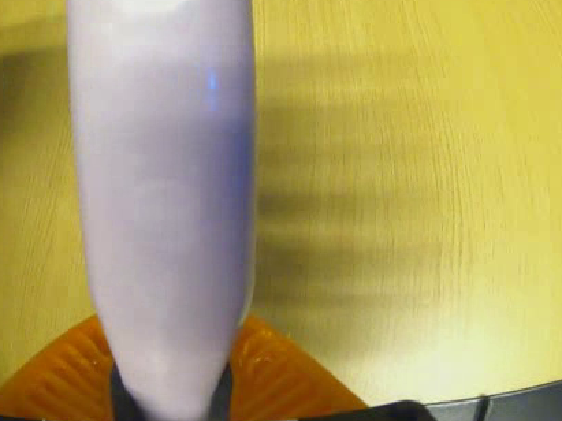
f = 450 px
The small broom at (163, 94) is how far from the camera? In metres, please.
Approximately 0.084 metres
What is the distance between the camera and the spot at pixel (122, 220)? In metres, please.
Approximately 0.092 metres
Work out which of the yellow wooden table at (443, 149) and the spot at pixel (193, 77) is closer to the camera.
The spot at pixel (193, 77)
How far is the spot at pixel (375, 29) from me, looking through this camera? In metres, please.
Approximately 0.365 metres
